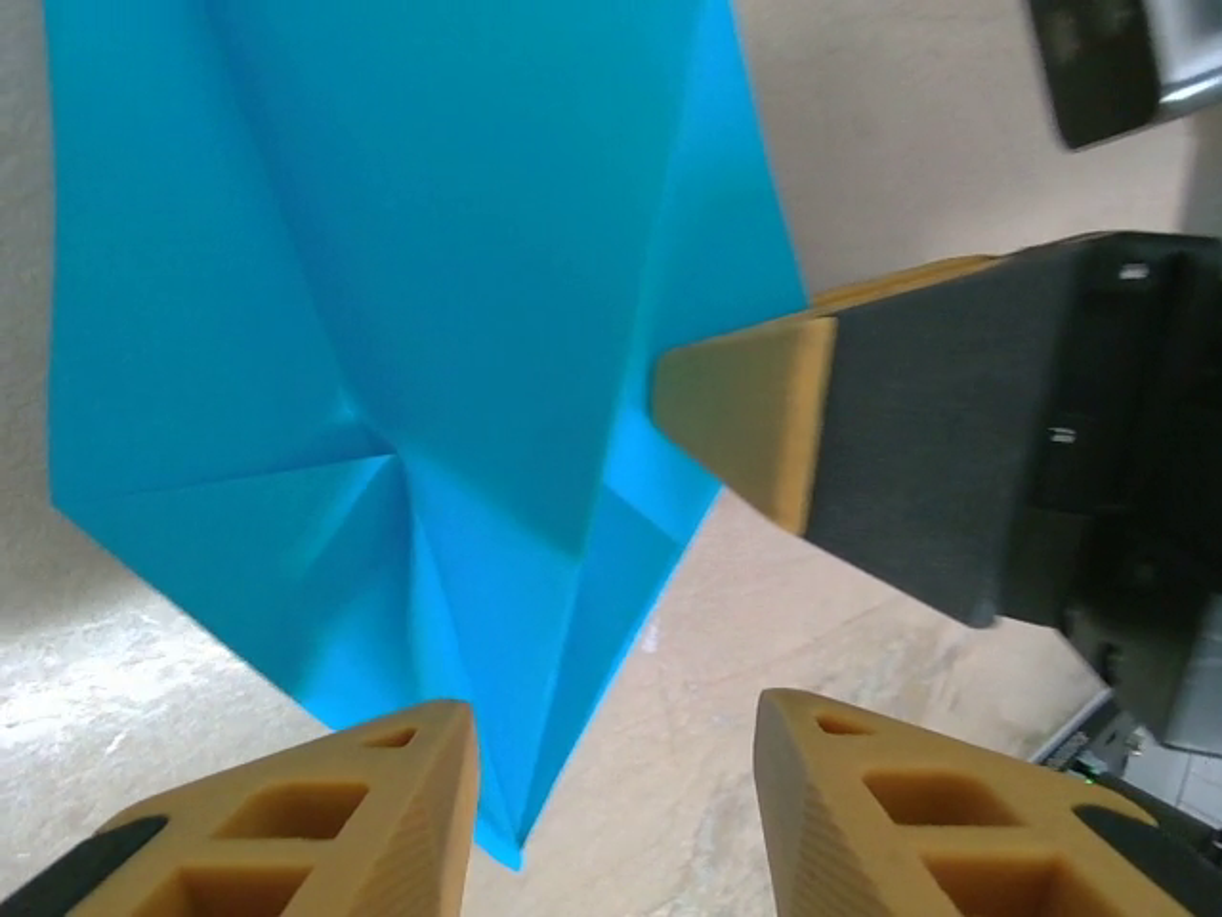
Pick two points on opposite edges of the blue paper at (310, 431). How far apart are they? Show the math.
True size ≈ 9.8 cm
Edges: (50, 431), (657, 431)
Apparent size = 657 − 50 = 607 px
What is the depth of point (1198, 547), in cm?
10.1
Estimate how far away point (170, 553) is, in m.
0.110
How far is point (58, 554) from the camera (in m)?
0.102
